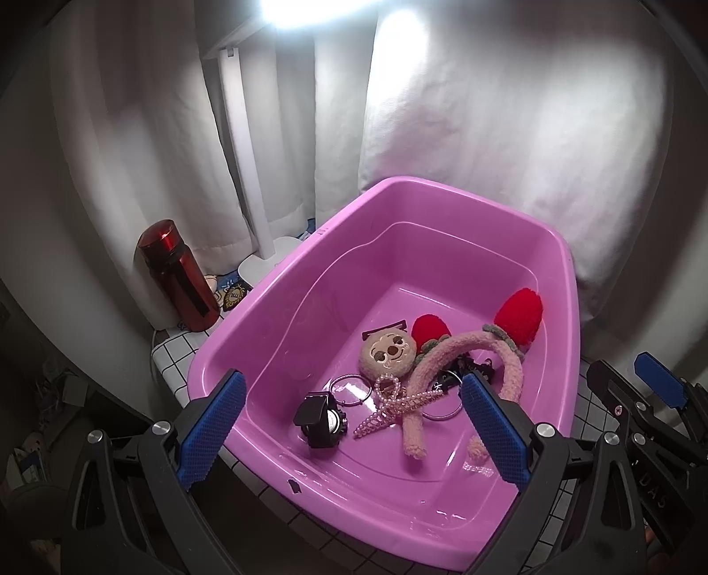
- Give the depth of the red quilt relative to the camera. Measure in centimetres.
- I can't answer that: there isn't a red quilt in the photo.
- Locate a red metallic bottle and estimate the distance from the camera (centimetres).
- 178,277, 31.5 cm
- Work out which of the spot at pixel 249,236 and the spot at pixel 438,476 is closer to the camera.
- the spot at pixel 438,476
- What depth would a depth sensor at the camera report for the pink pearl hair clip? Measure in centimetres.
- 28.0 cm
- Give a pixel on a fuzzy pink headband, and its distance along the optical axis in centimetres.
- 442,358, 31.8 cm
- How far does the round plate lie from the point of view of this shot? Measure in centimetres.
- I'd need a view that shows the round plate, and this one doesn't.
